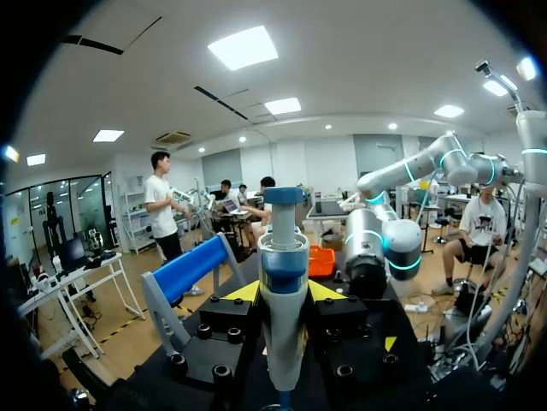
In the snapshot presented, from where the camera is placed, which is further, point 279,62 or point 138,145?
point 138,145

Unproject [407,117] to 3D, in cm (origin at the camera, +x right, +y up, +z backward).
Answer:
(295.4, 228.9, -309.9)

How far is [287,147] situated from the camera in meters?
5.291

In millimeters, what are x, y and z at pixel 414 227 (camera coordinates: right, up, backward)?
(317, -31, -355)

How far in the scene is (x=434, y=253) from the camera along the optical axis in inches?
81.26

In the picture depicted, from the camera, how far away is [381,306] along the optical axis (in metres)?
0.272

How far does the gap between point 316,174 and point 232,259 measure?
5.203m

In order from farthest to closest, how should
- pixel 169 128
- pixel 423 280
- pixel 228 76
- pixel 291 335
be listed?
pixel 169 128
pixel 228 76
pixel 423 280
pixel 291 335

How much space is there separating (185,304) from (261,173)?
4744 mm

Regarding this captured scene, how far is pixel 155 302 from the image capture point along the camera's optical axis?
239 millimetres

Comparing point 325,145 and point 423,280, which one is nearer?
point 423,280

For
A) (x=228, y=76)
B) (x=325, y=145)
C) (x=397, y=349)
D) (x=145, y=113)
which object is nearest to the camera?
(x=397, y=349)

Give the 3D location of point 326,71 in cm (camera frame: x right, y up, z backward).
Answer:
(59.1, 190.5, -181.9)

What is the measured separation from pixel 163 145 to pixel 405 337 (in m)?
5.297

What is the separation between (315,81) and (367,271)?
9.135 feet

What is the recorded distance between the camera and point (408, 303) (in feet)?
4.177

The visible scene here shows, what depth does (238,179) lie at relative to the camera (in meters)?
5.961

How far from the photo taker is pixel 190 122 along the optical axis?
2.930 meters

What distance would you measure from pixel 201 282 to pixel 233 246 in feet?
3.221

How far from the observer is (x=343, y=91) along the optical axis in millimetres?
2401

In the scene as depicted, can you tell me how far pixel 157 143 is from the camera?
3.450m

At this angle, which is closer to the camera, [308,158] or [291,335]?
[291,335]

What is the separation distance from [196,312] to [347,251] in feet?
1.756
